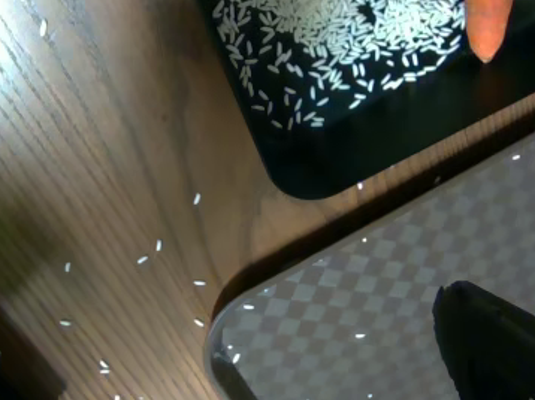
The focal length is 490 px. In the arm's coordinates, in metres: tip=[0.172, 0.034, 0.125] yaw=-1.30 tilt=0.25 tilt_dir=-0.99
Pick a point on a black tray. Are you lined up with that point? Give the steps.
Black tray: pixel (325, 175)
Where the gripper would land: (135, 103)
Gap right in the image ~ 0.079 m
Gap up in the image ~ -0.028 m
Image right, in the arm's axes = (cos(yaw), sin(yaw)) = (cos(-1.30), sin(-1.30)) = (0.267, -0.964)
Image up, in the arm's axes = (-sin(yaw), cos(yaw)) = (0.964, 0.267)
Move = gap right * image right + gap up * image up = 0.079 * (0.267, -0.964) + (-0.028) * (0.964, 0.267) = (-0.006, -0.084) m
Goal = tip + move = (0.172, 0.034) + (-0.006, -0.084) = (0.166, -0.050) m
Distance to move = sqrt((-0.006)**2 + (-0.084)**2) = 0.084 m
Lined up (within 0.02 m)? 0.084 >= 0.02, so no
